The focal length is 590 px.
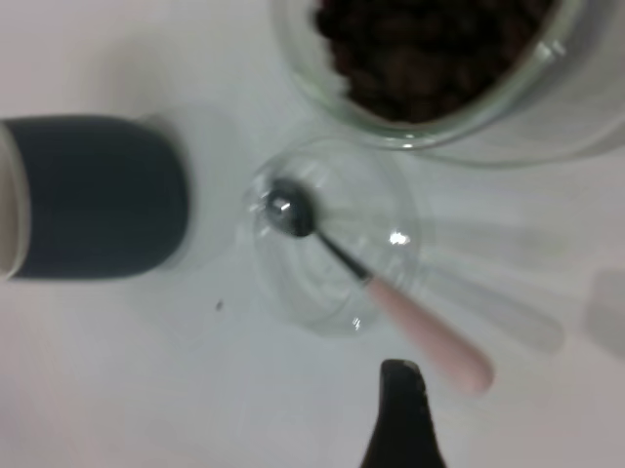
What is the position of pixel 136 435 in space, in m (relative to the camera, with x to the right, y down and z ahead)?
(-0.115, 0.132, 0.401)

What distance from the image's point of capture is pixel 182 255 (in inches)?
13.51

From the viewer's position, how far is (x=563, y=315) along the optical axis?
0.20 metres

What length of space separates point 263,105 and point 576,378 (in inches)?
6.93

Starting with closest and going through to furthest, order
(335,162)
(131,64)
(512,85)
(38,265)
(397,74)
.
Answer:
(512,85) → (397,74) → (335,162) → (38,265) → (131,64)

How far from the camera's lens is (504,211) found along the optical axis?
0.20 metres

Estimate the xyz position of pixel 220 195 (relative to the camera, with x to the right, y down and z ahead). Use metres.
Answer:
(-0.046, -0.023, 0.312)

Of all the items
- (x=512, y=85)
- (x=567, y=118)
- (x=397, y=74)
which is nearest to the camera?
(x=512, y=85)

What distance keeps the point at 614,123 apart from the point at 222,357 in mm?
227

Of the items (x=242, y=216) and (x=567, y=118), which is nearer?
(x=567, y=118)

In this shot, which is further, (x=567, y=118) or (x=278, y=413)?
(x=278, y=413)

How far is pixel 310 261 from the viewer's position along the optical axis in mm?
273

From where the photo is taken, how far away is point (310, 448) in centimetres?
28.8

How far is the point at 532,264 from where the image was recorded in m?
0.20

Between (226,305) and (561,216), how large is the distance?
0.18m

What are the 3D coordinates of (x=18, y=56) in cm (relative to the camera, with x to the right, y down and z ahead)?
(-22.7, -14.5, 47.1)

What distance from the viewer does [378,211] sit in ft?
0.80

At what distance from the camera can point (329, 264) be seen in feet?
0.87

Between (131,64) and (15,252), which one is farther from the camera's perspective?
(131,64)

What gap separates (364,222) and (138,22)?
19.6 centimetres

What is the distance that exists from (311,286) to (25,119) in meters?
0.16

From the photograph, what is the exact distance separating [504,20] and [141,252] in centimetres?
23.2

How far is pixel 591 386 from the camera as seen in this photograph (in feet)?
0.64
